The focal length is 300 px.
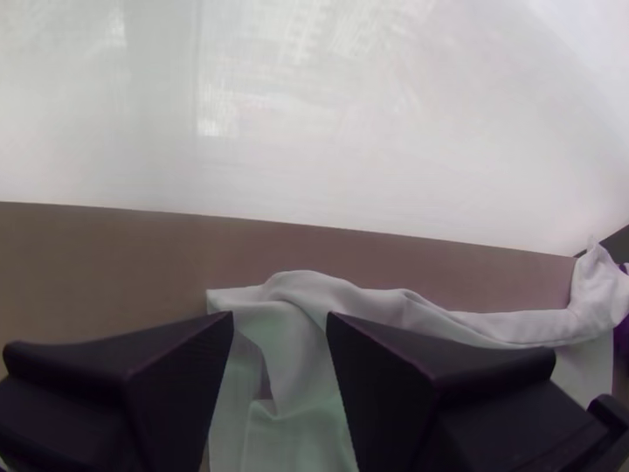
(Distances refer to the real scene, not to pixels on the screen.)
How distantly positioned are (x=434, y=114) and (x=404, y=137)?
5.5cm

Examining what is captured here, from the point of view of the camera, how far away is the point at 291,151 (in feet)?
1.27

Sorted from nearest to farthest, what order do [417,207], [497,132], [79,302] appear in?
[79,302] → [497,132] → [417,207]

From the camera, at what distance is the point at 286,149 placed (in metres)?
0.38

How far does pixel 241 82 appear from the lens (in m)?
0.29

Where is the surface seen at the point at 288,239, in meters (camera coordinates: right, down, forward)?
(-0.016, 0.002, 0.182)

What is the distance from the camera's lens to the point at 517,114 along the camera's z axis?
36.0 centimetres

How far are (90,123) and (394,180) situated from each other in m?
0.44

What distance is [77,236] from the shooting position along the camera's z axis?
0.452 feet

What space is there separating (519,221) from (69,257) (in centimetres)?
63.4

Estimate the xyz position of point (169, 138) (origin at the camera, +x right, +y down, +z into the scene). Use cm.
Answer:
(-17.8, -12.4, 33.2)

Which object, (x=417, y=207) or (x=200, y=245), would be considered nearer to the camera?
(x=200, y=245)

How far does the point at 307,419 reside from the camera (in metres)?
0.14

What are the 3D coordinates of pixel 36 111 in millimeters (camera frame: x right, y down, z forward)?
(-346, -165, 233)

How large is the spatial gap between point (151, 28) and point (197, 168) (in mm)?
205

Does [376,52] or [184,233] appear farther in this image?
[376,52]

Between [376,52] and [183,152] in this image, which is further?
[183,152]

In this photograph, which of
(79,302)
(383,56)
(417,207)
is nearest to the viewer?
(79,302)

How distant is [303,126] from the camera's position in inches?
14.03

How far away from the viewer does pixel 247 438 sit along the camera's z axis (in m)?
0.13

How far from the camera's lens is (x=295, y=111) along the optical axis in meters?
0.34

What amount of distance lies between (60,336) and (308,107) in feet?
1.09

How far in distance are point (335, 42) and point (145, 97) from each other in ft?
0.72
